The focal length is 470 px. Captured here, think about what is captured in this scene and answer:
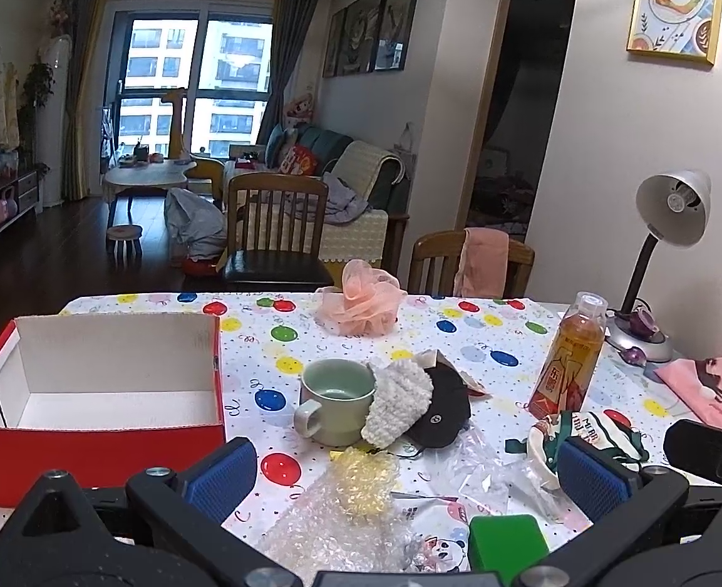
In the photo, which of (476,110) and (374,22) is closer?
(476,110)

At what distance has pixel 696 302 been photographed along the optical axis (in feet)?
2.91

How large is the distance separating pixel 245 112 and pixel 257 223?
3317 millimetres

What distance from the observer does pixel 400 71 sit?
260.1cm

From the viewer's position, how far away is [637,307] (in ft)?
3.08

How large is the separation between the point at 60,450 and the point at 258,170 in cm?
405.3

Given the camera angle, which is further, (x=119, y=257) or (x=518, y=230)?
(x=518, y=230)

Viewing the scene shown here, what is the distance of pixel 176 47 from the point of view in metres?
4.30

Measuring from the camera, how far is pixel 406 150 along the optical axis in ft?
8.15

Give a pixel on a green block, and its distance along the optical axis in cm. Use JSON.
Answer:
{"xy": [507, 538], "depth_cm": 36.7}

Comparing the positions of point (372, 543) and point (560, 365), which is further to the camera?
point (560, 365)

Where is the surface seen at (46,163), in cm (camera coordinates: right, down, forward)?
(-315.1, -134.0, 377.6)

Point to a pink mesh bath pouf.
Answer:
(360,301)

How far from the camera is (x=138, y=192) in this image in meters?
4.31

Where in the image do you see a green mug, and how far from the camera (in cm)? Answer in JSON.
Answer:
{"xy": [332, 406], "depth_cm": 47.9}

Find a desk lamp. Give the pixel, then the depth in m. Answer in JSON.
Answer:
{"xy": [675, 212], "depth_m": 0.684}

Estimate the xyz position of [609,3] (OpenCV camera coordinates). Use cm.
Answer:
(71.6, -90.3, 107.7)

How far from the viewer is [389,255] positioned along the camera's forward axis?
2.45 meters

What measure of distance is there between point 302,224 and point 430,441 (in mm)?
1719

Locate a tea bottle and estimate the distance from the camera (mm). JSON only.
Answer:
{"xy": [570, 363], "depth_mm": 558}

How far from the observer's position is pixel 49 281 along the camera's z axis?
8.221 ft

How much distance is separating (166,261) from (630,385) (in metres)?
2.94
